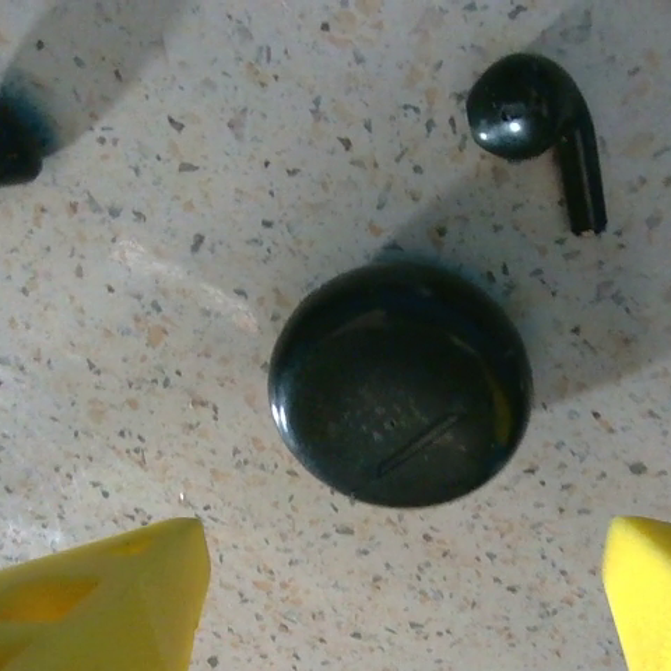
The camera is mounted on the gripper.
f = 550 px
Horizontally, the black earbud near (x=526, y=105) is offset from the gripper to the right.
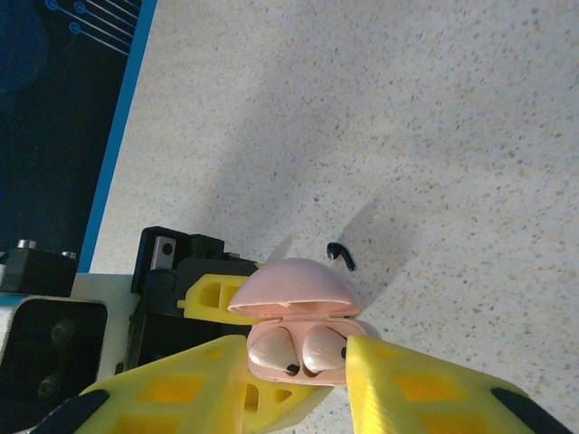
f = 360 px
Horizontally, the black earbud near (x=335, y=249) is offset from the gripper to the right.
